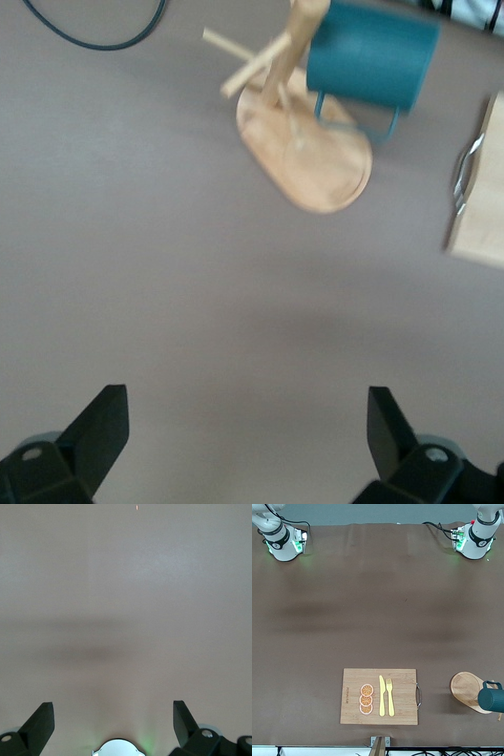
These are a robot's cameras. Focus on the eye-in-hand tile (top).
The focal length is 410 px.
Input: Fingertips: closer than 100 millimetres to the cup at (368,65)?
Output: No
